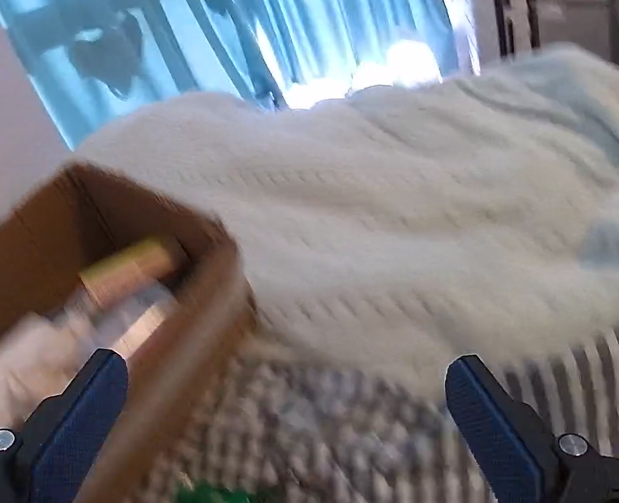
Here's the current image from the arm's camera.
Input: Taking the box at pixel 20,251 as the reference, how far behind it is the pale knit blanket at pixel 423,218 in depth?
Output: 12.0 cm
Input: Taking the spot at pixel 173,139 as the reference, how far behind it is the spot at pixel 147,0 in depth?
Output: 50.9 cm
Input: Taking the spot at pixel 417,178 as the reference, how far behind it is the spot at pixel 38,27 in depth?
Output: 30.1 cm
